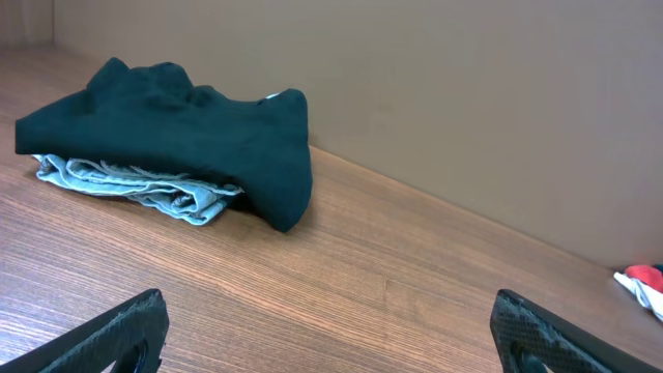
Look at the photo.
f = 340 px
quick check: the dark garment at <177, 124> left or right of the tool tip
left
How much more forward travel do the fingers need to be level with the dark garment at <177, 124>? I need it in mm.
291
